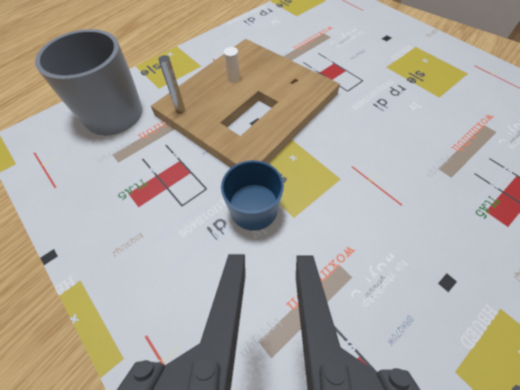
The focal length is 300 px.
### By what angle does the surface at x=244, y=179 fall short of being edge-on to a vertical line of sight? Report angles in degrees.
6 degrees

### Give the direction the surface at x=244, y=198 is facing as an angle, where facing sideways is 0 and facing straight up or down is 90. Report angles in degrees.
90 degrees

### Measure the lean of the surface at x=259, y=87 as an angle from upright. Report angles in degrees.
89 degrees

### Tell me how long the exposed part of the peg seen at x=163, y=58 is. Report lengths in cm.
5.2cm

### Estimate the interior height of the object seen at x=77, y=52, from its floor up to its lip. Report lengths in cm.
6.3cm

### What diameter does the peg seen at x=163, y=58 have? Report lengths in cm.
0.9cm

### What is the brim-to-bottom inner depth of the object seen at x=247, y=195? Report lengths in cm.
2.7cm

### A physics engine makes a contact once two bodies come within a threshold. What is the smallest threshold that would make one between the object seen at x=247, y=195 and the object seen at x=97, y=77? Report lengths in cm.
12.2cm

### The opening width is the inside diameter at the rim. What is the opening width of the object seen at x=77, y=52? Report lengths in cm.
5.7cm

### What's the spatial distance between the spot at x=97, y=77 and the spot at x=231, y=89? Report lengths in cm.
11.5cm

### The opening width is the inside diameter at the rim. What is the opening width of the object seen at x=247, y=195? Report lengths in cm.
4.0cm

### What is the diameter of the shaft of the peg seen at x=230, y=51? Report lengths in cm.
1.3cm

